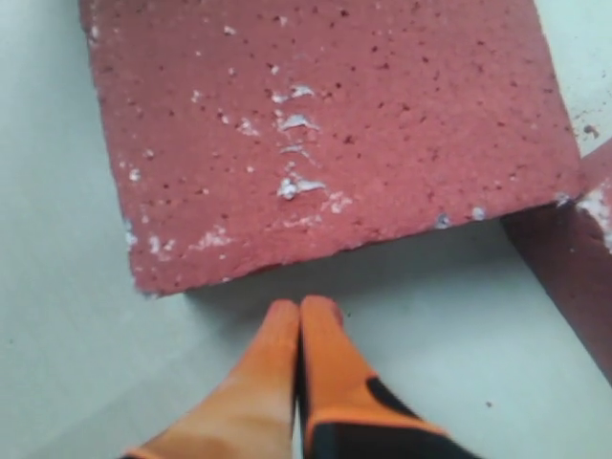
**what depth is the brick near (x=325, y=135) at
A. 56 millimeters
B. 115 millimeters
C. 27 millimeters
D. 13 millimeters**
B.

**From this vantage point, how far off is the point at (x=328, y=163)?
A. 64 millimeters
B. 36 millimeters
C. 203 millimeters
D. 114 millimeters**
D.

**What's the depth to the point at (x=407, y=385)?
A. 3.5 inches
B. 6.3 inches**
B.

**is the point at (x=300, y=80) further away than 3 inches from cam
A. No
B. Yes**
B.

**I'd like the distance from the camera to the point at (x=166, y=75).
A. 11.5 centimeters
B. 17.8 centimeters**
A.

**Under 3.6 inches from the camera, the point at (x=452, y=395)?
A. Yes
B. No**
B.

